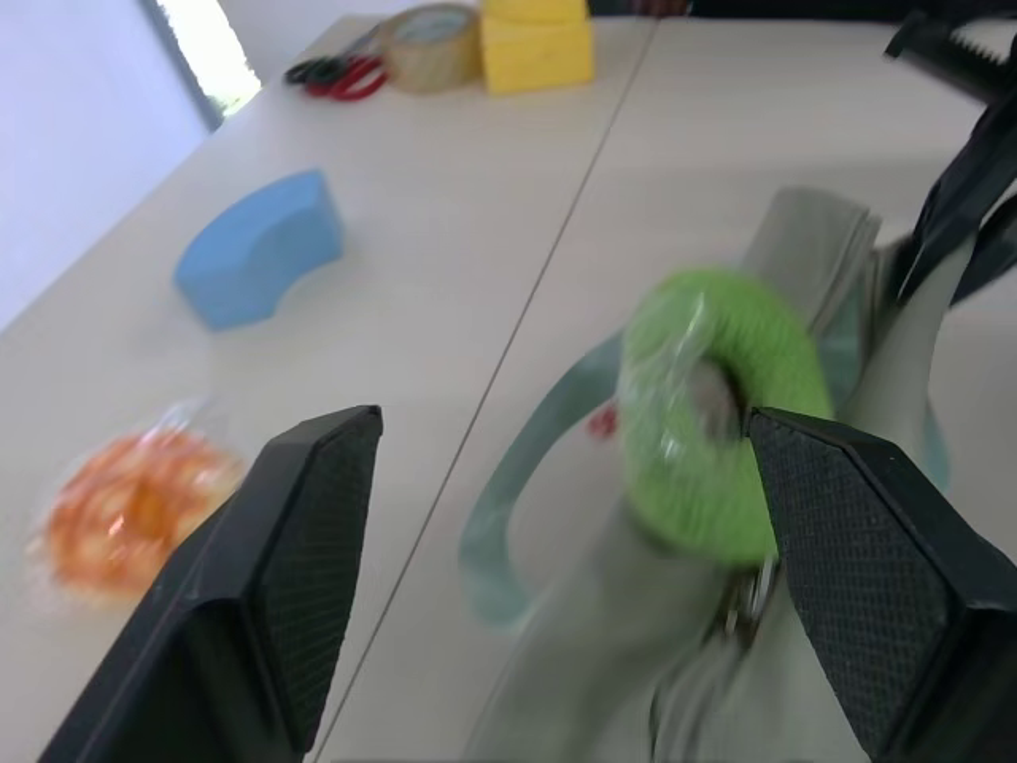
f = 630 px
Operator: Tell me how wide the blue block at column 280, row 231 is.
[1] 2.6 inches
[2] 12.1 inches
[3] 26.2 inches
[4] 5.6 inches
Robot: 1
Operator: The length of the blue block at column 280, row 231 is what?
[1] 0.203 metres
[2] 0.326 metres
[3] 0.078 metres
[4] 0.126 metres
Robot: 4
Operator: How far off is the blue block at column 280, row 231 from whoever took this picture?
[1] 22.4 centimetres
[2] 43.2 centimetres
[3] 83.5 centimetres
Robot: 2
